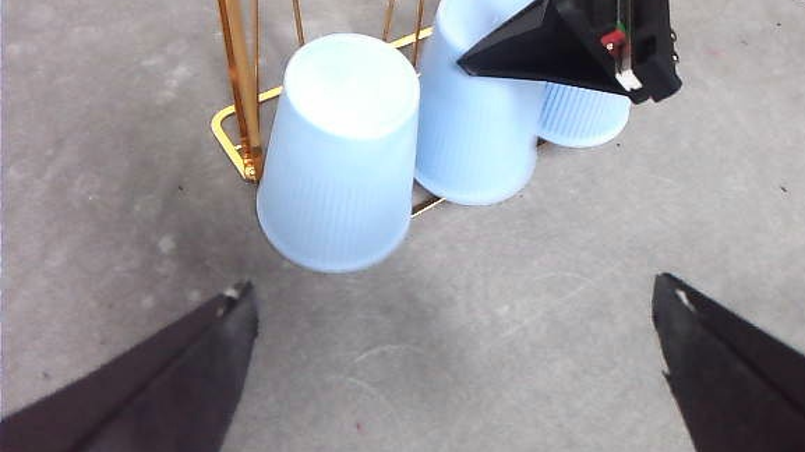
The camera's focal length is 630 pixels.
Grasp planning: width of the blue cup at [336, 182]?
Approximately 0.064 m.
Check the length of the blue cup at [336, 182].
Approximately 0.118 m.
Give me the depth of the blue cup at [336, 182].
Approximately 0.271 m.
